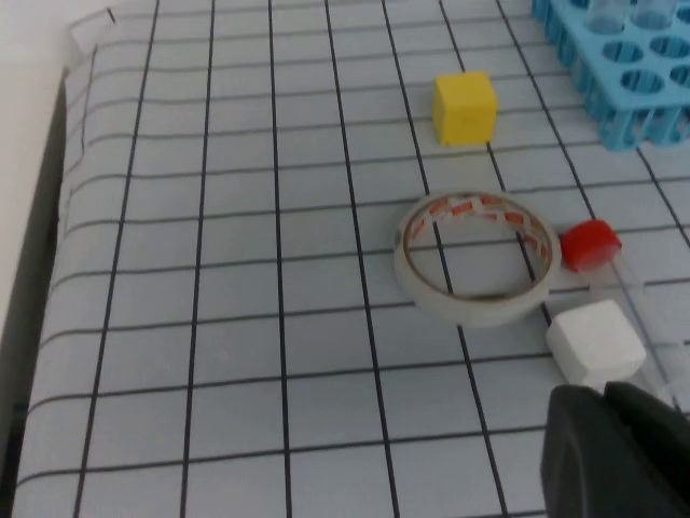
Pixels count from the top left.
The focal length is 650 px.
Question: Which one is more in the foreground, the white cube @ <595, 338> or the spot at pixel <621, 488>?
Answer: Going with the spot at pixel <621, 488>.

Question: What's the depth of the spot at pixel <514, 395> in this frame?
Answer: Around 13.4 inches.

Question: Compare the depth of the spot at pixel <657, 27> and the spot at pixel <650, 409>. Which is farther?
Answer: I think the spot at pixel <657, 27>.

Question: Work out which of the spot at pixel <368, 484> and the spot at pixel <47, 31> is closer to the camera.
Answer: The spot at pixel <368, 484> is closer.

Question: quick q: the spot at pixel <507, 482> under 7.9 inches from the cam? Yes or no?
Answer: No.

